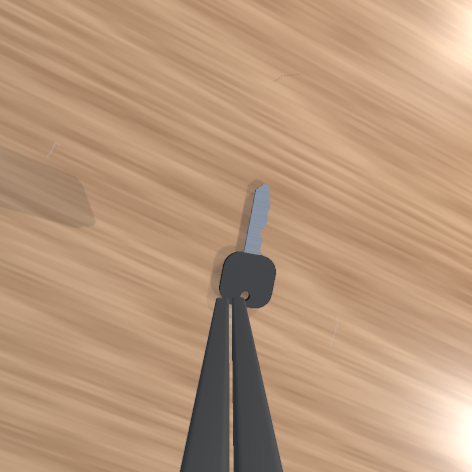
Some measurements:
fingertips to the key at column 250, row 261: 0.046m
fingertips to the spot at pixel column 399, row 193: 0.103m
